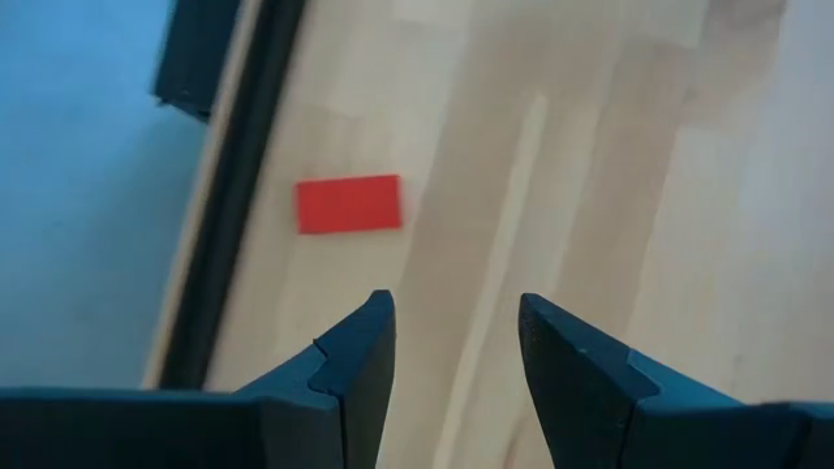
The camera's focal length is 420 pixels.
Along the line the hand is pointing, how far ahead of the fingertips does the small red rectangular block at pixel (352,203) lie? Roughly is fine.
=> 14 centimeters more.
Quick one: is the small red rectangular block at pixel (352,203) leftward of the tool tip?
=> yep
